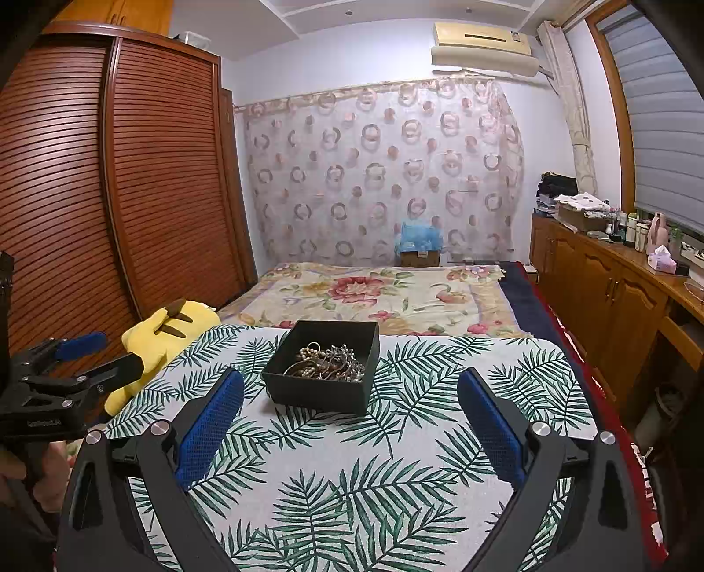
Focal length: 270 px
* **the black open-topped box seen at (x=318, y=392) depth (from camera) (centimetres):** 30
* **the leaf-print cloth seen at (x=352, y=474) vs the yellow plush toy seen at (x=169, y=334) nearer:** leaf-print cloth
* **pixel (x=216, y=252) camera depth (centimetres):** 126
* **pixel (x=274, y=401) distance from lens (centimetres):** 34
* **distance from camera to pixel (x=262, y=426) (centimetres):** 30
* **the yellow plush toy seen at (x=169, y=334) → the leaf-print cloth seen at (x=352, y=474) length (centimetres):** 71
